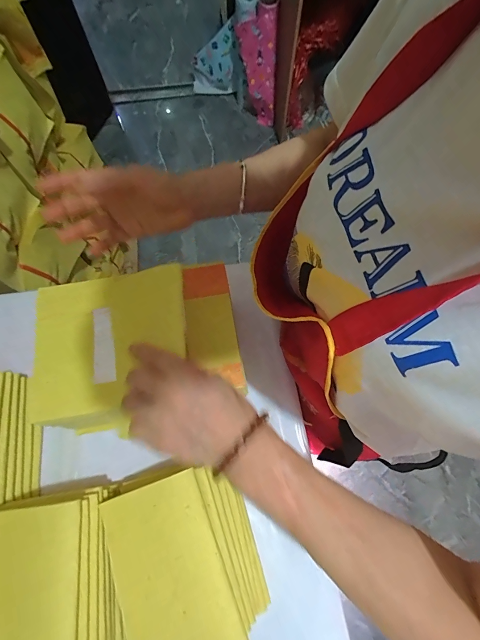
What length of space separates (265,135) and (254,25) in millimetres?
515

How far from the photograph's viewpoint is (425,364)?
15.8 centimetres

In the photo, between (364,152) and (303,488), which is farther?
(303,488)

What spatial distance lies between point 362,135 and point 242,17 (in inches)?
72.57

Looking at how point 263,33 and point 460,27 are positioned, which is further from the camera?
point 263,33

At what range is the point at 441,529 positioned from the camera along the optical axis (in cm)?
116.0

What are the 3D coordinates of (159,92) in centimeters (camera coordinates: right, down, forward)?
(-52.4, -148.3, 204.2)

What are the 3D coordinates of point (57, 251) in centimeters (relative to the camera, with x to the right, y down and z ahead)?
(-44.4, -16.8, 76.4)

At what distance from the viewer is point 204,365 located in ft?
1.09

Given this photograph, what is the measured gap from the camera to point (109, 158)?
1846 millimetres

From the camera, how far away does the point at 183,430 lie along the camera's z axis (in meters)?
0.23

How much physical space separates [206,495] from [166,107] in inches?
91.54

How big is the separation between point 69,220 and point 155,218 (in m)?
0.67

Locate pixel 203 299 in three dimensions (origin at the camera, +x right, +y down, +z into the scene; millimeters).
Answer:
(-42, -24, 364)

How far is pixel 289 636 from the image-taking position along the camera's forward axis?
14.78 inches

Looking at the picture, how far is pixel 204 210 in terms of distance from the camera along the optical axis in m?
0.33

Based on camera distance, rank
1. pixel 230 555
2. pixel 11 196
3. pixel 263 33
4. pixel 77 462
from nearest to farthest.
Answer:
pixel 230 555 → pixel 77 462 → pixel 11 196 → pixel 263 33

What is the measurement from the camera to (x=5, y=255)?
1.929 ft

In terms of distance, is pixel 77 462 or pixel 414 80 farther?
pixel 77 462

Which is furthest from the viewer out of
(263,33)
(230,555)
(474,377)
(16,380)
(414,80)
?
(263,33)

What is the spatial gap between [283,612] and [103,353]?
15.25 inches

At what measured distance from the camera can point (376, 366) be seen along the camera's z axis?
182 mm

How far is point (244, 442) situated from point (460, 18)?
0.885 feet
